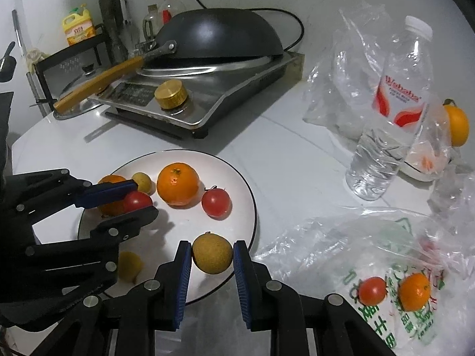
[request] Width of the tomato at pixel <215, 200> please.
A) 44 millimetres
B) 27 millimetres
C) 112 millimetres
D) 70 millimetres
[reply] B
[request] How wide is the orange at pixel <178, 181> from the gripper's point of view?
A) 42 millimetres
B) 75 millimetres
C) 24 millimetres
[reply] A
[request] What's the z-distance of the orange at pixel <178, 181> from the camera?
A) 191 millimetres
B) 87 millimetres
C) 421 millimetres
D) 40 millimetres
[reply] A
[request] Between the dull yellow-brown round fruit at pixel <211, 250> and the tomato at pixel <215, 200>, what's closest to the camera?
A) the tomato
B) the dull yellow-brown round fruit
[reply] B
